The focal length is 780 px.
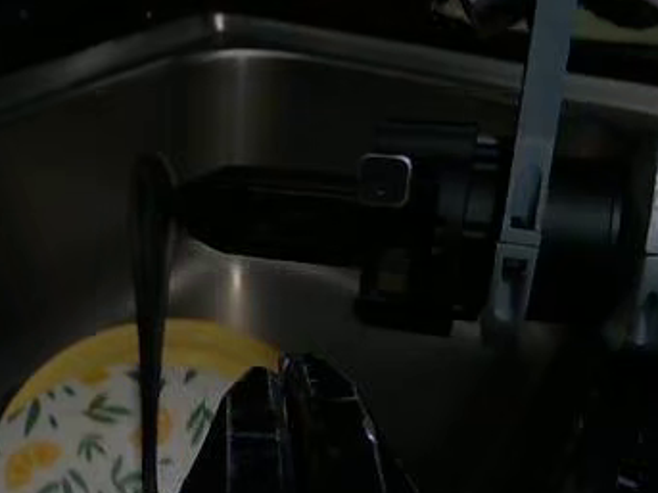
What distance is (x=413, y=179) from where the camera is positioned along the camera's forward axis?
213 millimetres

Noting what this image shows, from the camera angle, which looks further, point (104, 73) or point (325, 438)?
point (104, 73)

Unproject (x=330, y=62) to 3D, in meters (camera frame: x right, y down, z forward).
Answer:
(0.000, -0.127, 0.554)

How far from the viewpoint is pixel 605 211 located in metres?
0.210

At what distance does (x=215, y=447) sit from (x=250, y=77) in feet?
1.658

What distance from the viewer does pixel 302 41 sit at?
1.855ft

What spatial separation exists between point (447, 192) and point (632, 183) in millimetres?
44

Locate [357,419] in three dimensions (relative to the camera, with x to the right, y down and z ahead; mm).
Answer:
(3, 19, 87)

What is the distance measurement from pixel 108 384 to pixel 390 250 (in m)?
0.187

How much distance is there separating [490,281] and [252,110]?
38.7 cm

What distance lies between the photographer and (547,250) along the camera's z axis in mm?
212

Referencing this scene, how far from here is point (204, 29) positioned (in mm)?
561

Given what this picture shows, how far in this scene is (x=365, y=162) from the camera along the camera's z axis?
8.47 inches

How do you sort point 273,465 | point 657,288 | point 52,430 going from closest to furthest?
point 273,465 → point 657,288 → point 52,430

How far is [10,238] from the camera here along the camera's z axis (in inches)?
16.82

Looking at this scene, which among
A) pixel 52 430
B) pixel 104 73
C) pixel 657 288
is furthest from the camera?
pixel 104 73

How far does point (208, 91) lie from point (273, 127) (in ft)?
0.187

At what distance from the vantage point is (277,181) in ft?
0.761

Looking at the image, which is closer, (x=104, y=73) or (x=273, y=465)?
(x=273, y=465)

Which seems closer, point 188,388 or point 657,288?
point 657,288

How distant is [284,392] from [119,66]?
42.3 centimetres

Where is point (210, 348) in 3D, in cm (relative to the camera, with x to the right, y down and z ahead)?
(-5.9, 5.0, 37.9)

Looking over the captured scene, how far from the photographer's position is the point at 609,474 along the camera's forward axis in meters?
0.232
